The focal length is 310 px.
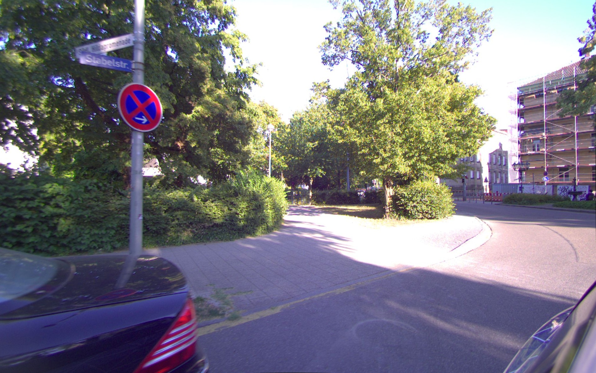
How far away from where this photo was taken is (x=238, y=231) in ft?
31.3

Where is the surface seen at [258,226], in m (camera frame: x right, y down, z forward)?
(-1.19, 1.40, 10.37)

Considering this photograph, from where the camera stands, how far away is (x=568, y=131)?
39025 mm

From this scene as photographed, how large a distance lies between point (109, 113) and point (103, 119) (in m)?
3.80

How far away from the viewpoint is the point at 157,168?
9.99 meters

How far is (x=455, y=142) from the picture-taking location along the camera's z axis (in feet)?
38.7

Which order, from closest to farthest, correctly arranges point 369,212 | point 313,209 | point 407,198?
point 407,198 → point 369,212 → point 313,209

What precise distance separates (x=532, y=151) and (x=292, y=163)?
36.5 m

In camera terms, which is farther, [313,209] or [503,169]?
[503,169]

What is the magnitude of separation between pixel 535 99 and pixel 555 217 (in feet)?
121

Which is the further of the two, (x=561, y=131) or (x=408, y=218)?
(x=561, y=131)

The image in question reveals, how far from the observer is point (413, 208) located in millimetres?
13400

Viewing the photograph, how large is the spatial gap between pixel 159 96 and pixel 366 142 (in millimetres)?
9803

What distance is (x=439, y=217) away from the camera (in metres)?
14.0

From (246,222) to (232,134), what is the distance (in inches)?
134

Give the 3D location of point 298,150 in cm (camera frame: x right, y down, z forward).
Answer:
(38, -270, 2698)

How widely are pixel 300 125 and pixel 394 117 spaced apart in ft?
51.6

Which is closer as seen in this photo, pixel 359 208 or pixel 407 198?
pixel 407 198

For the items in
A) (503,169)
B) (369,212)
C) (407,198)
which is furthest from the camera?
(503,169)

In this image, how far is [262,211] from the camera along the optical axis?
10.5 meters

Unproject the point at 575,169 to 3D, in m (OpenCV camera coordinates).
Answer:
(36.12, -1.64, 39.53)

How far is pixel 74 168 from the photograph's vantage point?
889 inches

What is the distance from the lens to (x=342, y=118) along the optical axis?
46.5 feet
